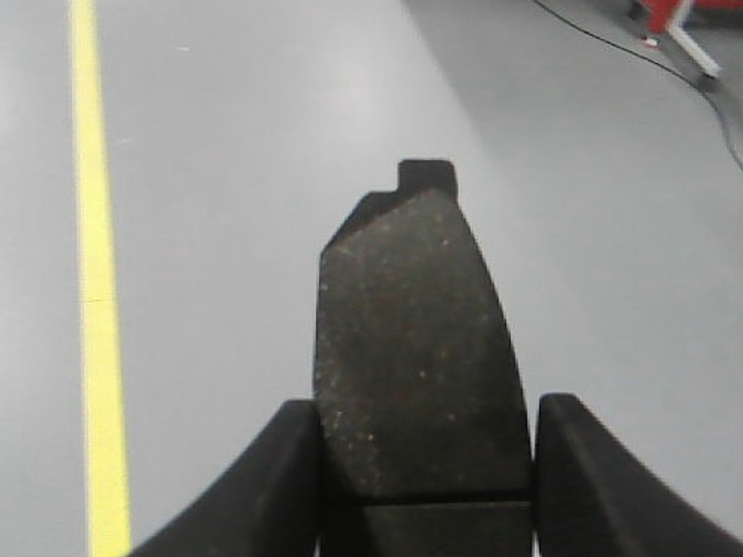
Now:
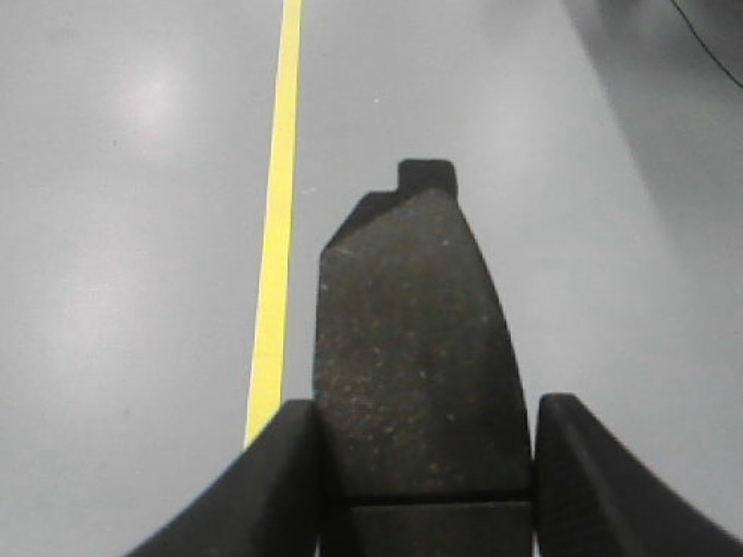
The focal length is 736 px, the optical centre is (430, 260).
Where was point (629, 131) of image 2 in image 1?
[438, 53]
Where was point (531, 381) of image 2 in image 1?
hidden
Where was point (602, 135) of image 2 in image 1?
[412, 59]
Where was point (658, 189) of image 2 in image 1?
[468, 103]
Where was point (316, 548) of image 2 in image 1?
on the gripper
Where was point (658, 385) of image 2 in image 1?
hidden
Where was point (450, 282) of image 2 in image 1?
moved
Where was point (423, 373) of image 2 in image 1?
moved
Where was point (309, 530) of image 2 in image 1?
on the gripper
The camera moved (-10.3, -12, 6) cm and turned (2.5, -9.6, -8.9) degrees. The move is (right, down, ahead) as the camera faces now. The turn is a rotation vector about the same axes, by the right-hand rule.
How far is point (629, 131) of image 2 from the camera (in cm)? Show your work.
Match in image 1: (438, 53)
Lens distortion: small
With the camera's turn undone = (438, 53) rotated by (-2.5, 9.6, 8.9) degrees = (591, 97)
Disparity in x = 591 − 629 = -38 px
Pixels from centre = 591 − 430 = 161 px
Depth = (focal length × move right − pixels from centre × move ahead) / disparity = (736 × (-10.3) − 161 × 6) / (-38) = (-7580.8 − 966) / (-38) = -8546.8 / (-38) = 224.9 cm
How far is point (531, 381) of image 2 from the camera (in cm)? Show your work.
Match in image 1: hidden, so can't triangulate
Depth ≈ 148.0 cm
